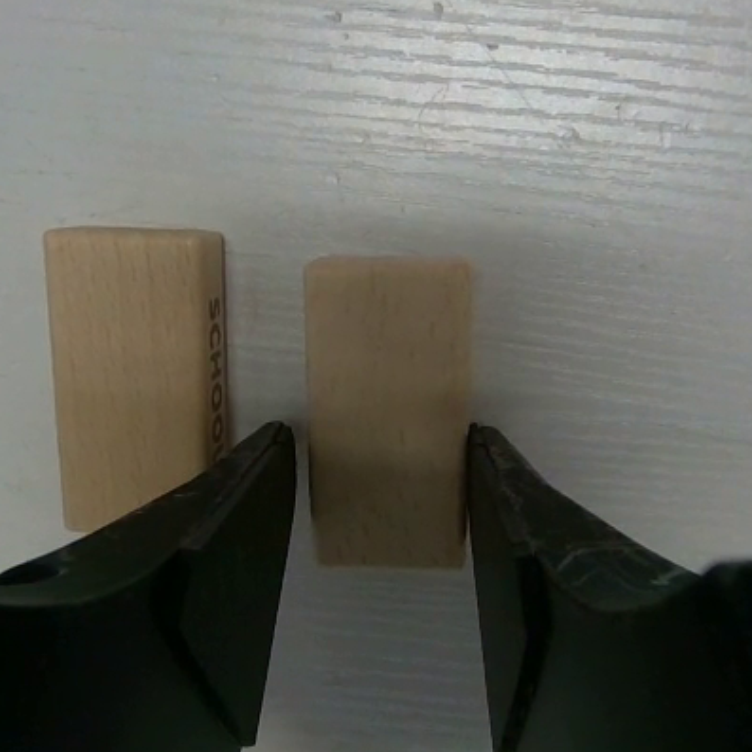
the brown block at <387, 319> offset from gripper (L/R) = right: 2 millimeters
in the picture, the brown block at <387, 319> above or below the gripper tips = above
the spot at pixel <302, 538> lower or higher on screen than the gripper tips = lower
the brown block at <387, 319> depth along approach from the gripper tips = 8 millimeters
